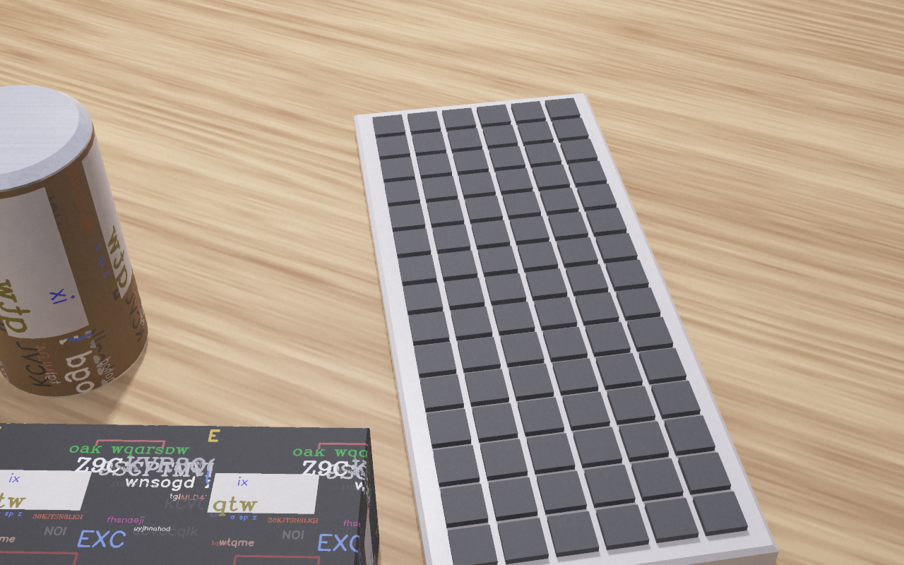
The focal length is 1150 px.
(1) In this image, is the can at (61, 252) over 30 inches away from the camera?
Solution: No.
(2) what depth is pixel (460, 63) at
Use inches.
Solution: 27.0 inches.
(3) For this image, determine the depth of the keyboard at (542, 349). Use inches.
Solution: 19.6 inches.
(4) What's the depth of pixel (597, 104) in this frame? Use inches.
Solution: 25.8 inches.
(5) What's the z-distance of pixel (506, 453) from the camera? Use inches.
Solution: 17.8 inches.
